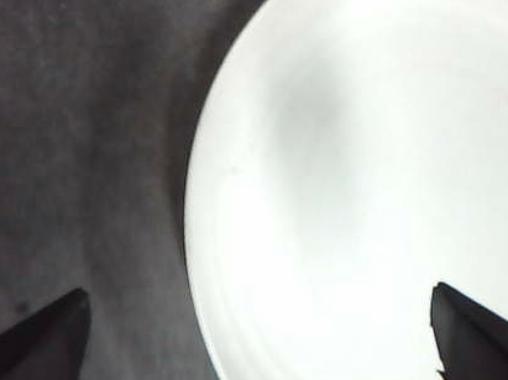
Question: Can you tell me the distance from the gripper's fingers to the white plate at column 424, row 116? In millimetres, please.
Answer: 117 millimetres

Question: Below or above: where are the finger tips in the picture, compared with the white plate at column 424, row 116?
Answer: below

